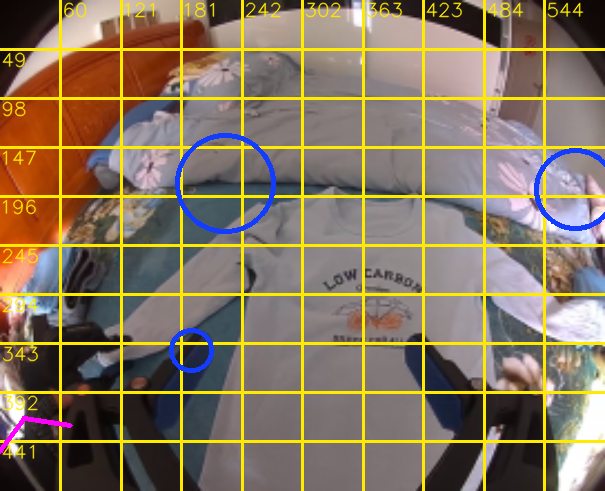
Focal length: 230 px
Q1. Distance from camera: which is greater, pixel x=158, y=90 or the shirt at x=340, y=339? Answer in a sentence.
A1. Between pixel x=158, y=90 and the shirt at x=340, y=339, the one lying at greater depth is pixel x=158, y=90.

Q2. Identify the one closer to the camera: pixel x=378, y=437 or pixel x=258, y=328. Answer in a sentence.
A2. Between pixel x=378, y=437 and pixel x=258, y=328, the one that comes first in depth is pixel x=378, y=437.

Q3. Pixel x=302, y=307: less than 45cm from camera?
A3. yes

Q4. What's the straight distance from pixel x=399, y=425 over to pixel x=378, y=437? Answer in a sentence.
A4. Pixel x=378, y=437 lies at a distance from pixel x=399, y=425 of about 2.7cm.

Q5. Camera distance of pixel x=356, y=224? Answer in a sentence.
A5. The camera's distance to pixel x=356, y=224 comes out to 36.2cm.

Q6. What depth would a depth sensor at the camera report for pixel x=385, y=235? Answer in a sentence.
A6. The photo places pixel x=385, y=235 at a depth of 34.5cm.

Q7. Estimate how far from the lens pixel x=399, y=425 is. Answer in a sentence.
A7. In this image, the depth of pixel x=399, y=425 is roughly 18.8cm.

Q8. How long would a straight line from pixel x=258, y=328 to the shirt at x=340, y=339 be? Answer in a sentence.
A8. Measured in 3D, the distance from pixel x=258, y=328 to the shirt at x=340, y=339 is 9.9cm.

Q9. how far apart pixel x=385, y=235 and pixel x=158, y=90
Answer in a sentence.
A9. From pixel x=385, y=235 to pixel x=158, y=90 it is 104.6cm.

